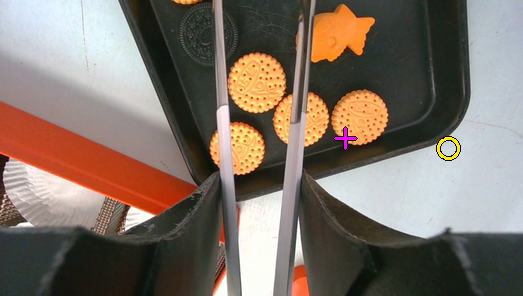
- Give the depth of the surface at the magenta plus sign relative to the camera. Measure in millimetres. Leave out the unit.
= 235
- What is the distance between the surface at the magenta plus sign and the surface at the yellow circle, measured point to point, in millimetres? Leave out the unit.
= 108
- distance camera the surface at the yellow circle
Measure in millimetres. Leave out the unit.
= 254
